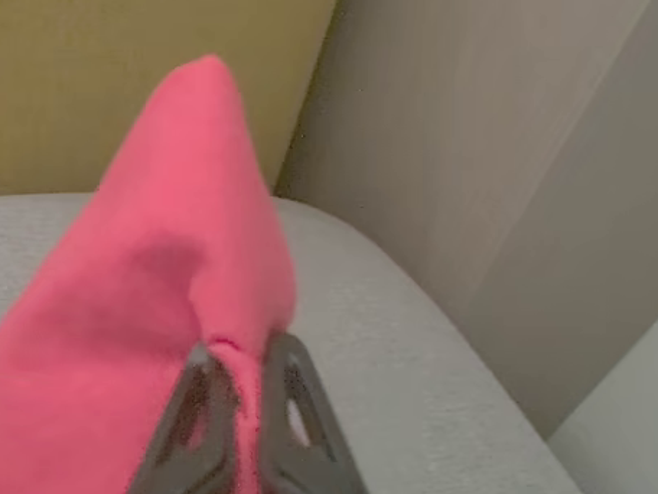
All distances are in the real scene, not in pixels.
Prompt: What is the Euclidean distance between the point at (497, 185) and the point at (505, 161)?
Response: 14 mm

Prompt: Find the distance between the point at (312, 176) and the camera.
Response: 541 mm

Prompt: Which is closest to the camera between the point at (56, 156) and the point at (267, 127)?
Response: the point at (56, 156)

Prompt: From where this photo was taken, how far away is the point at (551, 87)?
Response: 375 mm

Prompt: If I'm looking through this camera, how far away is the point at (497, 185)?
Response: 407 mm

